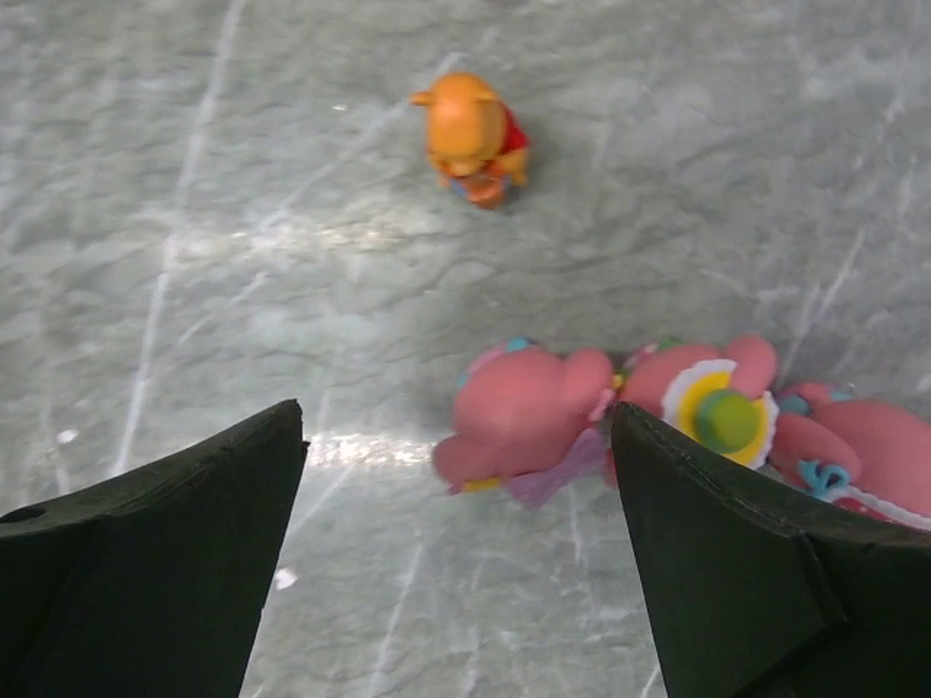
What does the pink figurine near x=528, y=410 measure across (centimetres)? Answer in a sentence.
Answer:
The pink figurine near x=528, y=410 is approximately 4.2 cm in width.
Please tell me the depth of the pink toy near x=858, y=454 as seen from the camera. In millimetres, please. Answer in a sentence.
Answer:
From the lens, the pink toy near x=858, y=454 is about 151 mm away.
